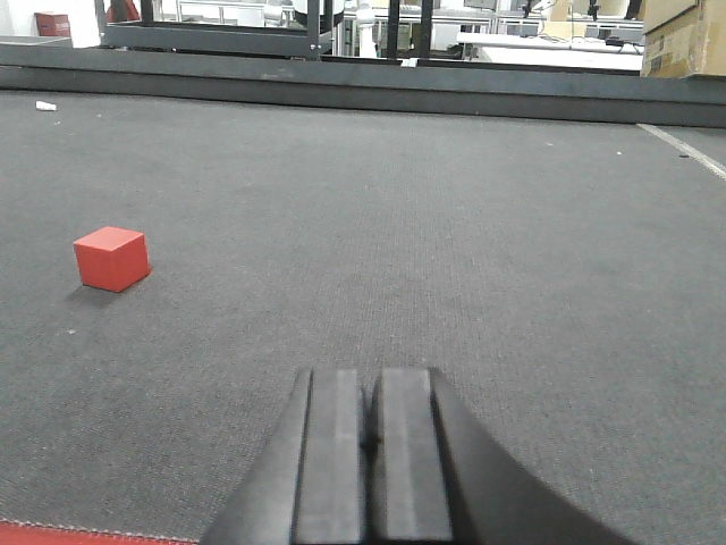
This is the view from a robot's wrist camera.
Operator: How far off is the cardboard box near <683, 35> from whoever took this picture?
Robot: 92.5 cm
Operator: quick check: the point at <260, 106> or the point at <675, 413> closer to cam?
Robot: the point at <675, 413>
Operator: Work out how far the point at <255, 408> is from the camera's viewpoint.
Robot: 30.6 cm
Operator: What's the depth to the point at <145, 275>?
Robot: 43.8 cm
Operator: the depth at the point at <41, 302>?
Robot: 39.7 cm
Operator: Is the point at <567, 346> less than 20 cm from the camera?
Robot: no
